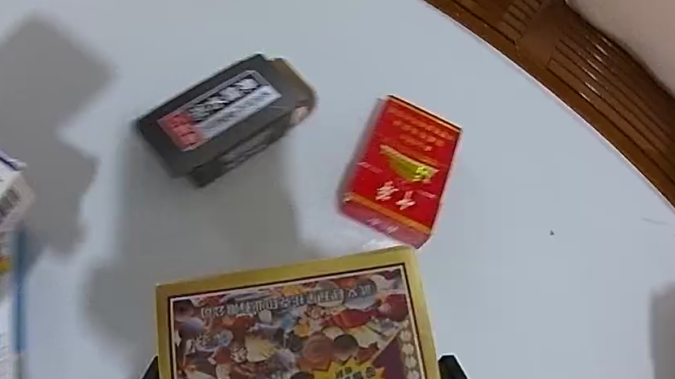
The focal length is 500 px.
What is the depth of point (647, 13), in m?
0.728
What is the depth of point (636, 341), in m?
0.310
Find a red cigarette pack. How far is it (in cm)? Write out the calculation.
Location: (395, 182)
Edge pixels: (360, 151), (443, 189)
Apparent size = √((443 − 360)² + (189 − 151)²) = 91 px
Physical size ≈ 5.6 cm
Depth = focal length × physical size / apparent size = 500 × 5.6 / 91 = 30.8 cm
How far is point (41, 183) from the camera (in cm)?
27.3
